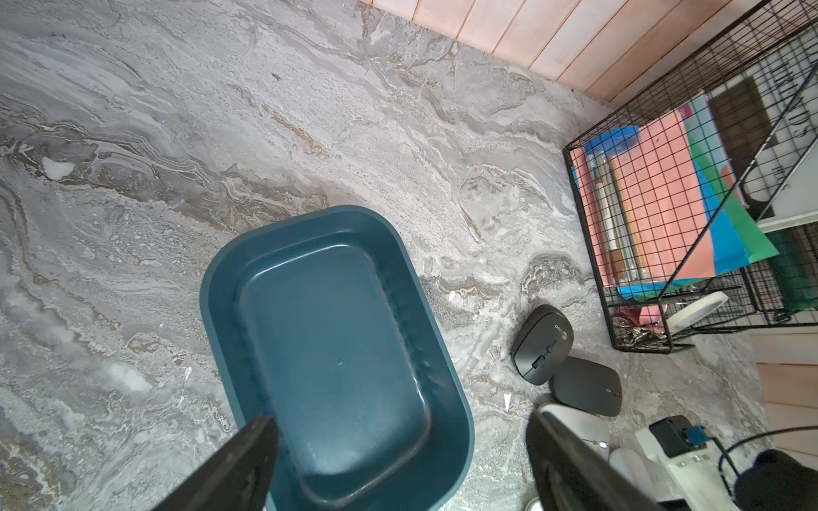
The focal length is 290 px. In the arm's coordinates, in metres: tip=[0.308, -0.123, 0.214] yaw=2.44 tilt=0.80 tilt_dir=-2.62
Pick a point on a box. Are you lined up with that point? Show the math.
Box: pixel (332, 345)
Spot straight below the gripper: (333, 372)
Error right in the image ~ -0.002 m
Error up in the image ~ 0.024 m
Image right, in the arm's axes = (cos(yaw), sin(yaw)) = (cos(2.44), sin(2.44)) = (-0.764, 0.645)
Image up, in the arm's axes = (-sin(yaw), cos(yaw)) = (-0.645, -0.764)
Move = error right * image right + error up * image up = -0.002 * (-0.764, 0.645) + 0.024 * (-0.645, -0.764) = (-0.014, -0.020) m
Goal = tip + move = (0.308, -0.123) + (-0.014, -0.020) = (0.294, -0.143) m
Distance to move = sqrt((-0.014)**2 + (-0.020)**2) = 0.024 m
Lined up (within 0.02 m)? 0.024 >= 0.02, so no
